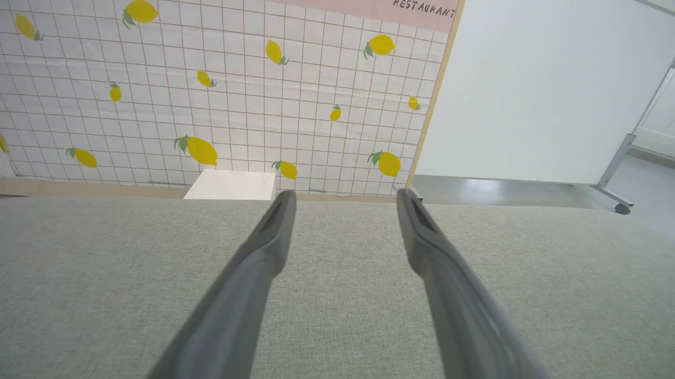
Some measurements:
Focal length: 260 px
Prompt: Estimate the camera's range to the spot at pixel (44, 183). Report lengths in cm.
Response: The camera is 74.1 centimetres from the spot at pixel (44, 183).

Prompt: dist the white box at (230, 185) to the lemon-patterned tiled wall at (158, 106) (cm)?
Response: ~27.9 centimetres

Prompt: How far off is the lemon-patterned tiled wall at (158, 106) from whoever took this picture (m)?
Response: Around 0.679 metres.

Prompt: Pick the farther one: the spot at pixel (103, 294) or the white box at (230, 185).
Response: The white box at (230, 185) is deeper.

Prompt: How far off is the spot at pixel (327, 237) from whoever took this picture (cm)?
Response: Somewhere near 27.8 centimetres.

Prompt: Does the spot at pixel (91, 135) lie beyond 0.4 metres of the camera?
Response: yep

